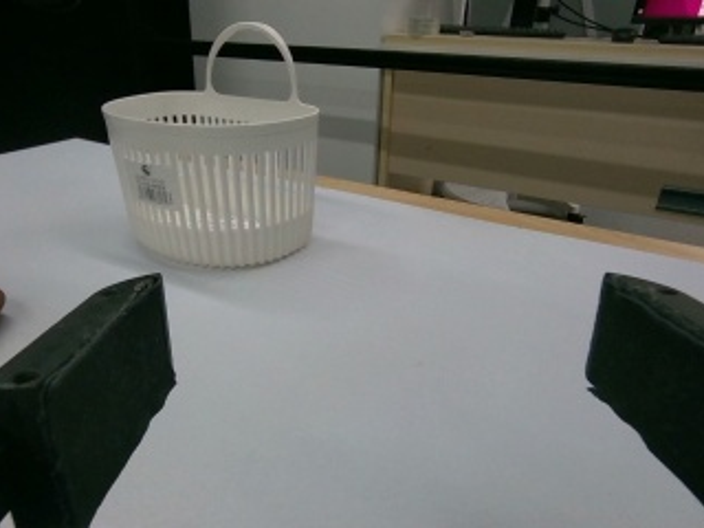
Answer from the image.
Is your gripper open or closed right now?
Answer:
My gripper is open, with its two fingers wide apart.
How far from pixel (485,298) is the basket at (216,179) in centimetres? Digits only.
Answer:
18.8
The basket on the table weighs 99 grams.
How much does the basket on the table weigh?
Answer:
The basket weighs 99 grams.
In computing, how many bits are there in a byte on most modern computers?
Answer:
Eight bits
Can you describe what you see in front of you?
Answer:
A white slatted plastic basket with a raised handle sits on a pale tabletop between two dark gripper fingers, with a desk and part of a lit screen in the background.
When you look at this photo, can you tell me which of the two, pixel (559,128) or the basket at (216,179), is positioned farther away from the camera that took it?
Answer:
pixel (559,128)
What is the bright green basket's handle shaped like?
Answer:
The basket is white; its handle is an arch.
